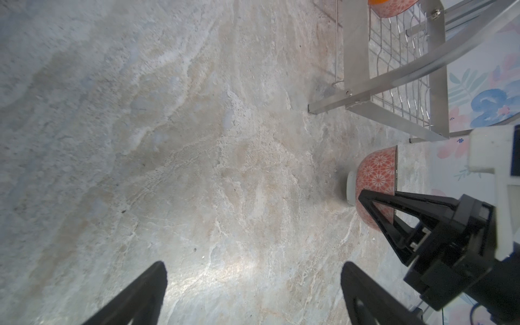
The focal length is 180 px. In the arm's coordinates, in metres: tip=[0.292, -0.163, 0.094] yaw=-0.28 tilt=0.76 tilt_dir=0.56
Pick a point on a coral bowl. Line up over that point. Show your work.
Coral bowl: at (377, 174)
Spot straight below the gripper: (203, 232)
Gap right in the picture: about 0.192 m
Gap up in the picture: about 0.051 m
Picture right, in the arm's axes = (cos(yaw), sin(yaw)) = (cos(-0.28), sin(-0.28)) = (0.961, -0.276)
Picture up, in the arm's axes = (-sin(yaw), cos(yaw)) = (0.276, 0.961)
Move = gap right * picture right + gap up * picture up = 0.192 * (0.961, -0.276) + 0.051 * (0.276, 0.961) = (0.199, -0.004) m
Target = tip + move = (0.292, -0.163) + (0.199, -0.004) = (0.491, -0.167) m
Length of the move = sqrt(0.199^2 + (-0.004)^2) = 0.199 m
Lined up before the move (within 0.02 m)? 0.199 >= 0.02, so no
